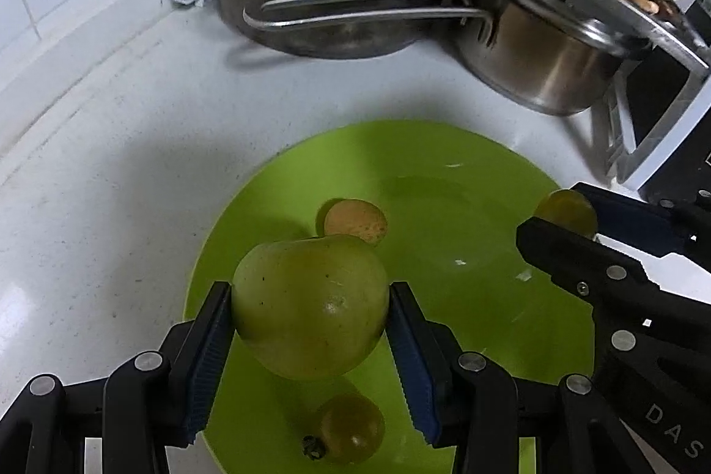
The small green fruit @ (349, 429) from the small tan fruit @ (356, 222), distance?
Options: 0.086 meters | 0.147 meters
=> 0.086 meters
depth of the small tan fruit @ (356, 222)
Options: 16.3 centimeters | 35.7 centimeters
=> 16.3 centimeters
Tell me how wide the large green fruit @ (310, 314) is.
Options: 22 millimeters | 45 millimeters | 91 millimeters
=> 45 millimeters
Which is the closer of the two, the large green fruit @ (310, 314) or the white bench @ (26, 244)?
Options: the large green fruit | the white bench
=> the large green fruit
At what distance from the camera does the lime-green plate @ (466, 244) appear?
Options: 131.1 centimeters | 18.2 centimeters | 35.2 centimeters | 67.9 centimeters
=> 18.2 centimeters
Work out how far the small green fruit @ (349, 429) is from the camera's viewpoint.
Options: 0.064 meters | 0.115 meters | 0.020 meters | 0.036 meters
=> 0.115 meters
